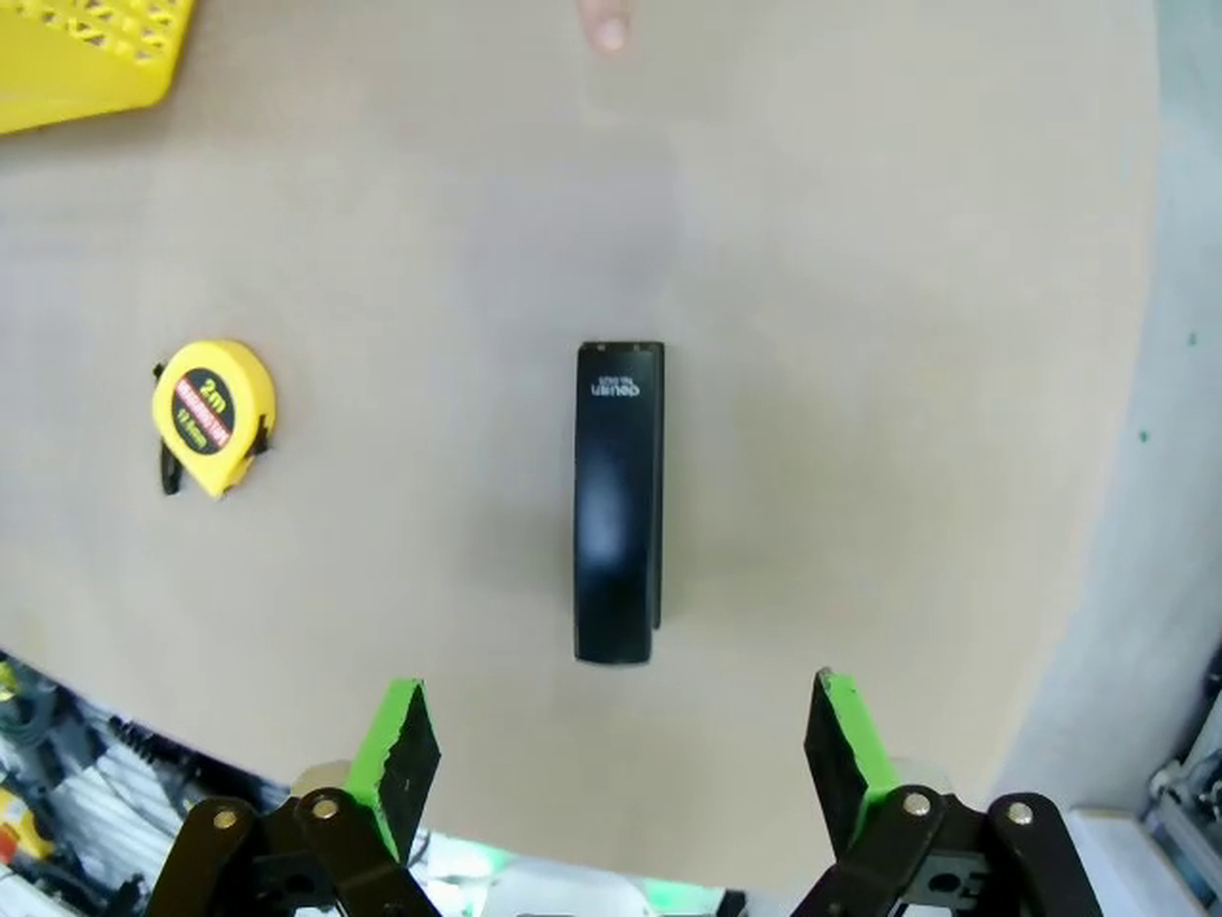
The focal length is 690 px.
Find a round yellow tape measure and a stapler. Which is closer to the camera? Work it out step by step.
Round yellow tape measure: pixel (216, 413), depth ~ 26.9 cm
Stapler: pixel (621, 501), depth ~ 23.8 cm
Depths: 23.8 < 26.9
Closer: stapler
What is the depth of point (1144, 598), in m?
1.137
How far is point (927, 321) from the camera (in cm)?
25.6
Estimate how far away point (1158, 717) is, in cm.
118.6
